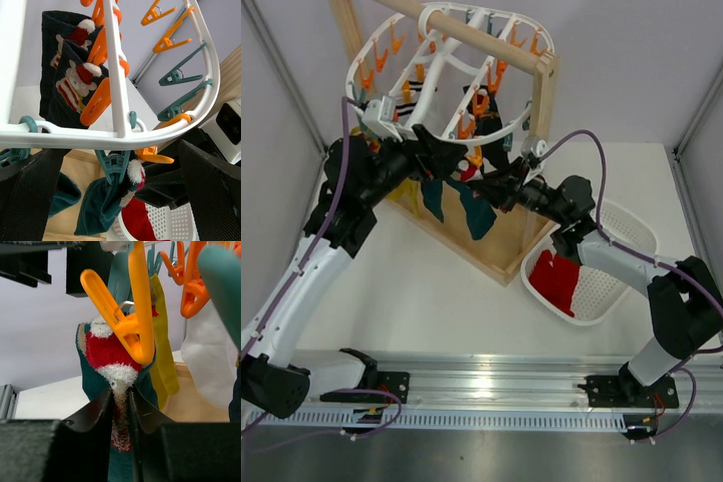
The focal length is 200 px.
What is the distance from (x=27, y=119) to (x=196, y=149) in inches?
4.00

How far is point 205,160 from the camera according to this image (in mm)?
102

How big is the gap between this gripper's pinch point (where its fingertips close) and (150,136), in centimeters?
2.4

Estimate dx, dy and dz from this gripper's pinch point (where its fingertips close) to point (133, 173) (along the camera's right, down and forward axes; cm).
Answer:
(1.1, 2.6, 1.7)

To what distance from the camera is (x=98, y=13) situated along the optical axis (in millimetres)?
228

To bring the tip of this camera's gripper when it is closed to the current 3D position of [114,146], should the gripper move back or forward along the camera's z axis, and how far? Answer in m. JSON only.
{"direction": "back", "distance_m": 0.022}

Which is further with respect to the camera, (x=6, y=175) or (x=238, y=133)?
(x=238, y=133)

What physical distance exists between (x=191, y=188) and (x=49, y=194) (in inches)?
3.45

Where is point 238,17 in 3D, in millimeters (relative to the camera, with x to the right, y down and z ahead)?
(404, -351, 661)

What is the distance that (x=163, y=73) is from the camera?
36.07 inches

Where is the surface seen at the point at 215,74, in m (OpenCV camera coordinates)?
(0.102, -0.049, 0.209)

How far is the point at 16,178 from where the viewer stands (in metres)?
0.084

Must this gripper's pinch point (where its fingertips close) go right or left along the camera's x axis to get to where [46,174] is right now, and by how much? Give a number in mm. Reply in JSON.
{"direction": "left", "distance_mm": 44}

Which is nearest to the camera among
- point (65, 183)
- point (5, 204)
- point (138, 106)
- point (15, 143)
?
point (5, 204)

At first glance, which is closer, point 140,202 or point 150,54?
point 140,202

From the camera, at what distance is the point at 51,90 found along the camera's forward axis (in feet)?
0.959

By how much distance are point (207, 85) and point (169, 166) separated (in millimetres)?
106

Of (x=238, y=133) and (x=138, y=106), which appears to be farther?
(x=138, y=106)

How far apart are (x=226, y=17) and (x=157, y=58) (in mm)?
320

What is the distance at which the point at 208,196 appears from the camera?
0.097m

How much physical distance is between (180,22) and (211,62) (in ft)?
0.254

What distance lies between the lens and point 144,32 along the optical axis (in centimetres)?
76.3

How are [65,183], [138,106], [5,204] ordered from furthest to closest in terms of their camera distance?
[138,106]
[65,183]
[5,204]

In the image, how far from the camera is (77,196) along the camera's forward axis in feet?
0.531

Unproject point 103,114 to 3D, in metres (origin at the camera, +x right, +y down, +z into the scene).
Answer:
(-0.066, -0.022, 0.753)

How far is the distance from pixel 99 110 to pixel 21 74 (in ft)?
1.649

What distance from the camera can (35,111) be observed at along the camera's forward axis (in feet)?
2.025
